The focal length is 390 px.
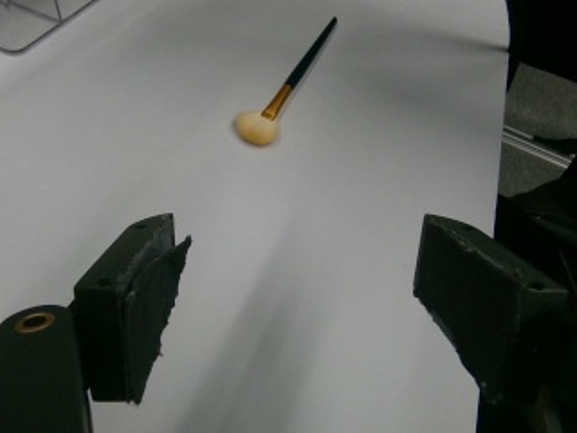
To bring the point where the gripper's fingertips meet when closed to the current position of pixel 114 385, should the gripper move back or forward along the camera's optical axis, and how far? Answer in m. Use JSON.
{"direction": "back", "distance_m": 0.047}

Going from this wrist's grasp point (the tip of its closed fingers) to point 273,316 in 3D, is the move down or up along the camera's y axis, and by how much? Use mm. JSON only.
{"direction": "down", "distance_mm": 38}

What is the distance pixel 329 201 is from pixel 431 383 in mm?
103

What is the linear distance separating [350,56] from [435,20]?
11.7cm

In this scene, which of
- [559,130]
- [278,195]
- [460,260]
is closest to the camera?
[460,260]

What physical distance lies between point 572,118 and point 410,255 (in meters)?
1.57

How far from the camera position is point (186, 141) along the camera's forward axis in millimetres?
224

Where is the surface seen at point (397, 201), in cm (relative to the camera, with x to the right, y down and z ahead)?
(6.3, -0.9, 23.4)

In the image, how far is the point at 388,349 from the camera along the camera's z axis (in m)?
0.18

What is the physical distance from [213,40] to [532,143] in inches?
52.36

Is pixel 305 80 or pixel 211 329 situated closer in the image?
pixel 211 329

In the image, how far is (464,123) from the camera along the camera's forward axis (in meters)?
0.29

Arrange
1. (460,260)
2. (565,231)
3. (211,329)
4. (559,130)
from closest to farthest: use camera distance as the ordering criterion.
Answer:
(460,260) → (211,329) → (565,231) → (559,130)

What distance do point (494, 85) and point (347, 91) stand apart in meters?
0.13

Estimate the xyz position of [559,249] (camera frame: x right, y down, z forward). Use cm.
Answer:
(24.0, 3.0, 36.2)

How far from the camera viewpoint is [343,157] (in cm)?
24.4

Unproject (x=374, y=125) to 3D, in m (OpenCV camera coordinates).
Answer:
(0.057, -0.061, 0.265)

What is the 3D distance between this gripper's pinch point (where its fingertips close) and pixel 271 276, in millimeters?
80

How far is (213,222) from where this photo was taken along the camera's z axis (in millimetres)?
199

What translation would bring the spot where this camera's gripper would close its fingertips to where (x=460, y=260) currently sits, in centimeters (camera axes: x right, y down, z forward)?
(3.6, 0.2, -2.5)

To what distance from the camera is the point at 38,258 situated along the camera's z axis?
17.0 cm

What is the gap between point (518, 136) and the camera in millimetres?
1307

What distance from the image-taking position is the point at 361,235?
21.5 cm

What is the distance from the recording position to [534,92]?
1469mm

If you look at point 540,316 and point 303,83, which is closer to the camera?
point 540,316

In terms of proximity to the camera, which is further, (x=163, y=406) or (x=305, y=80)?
(x=305, y=80)

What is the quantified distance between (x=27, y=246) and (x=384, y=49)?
28.6 cm
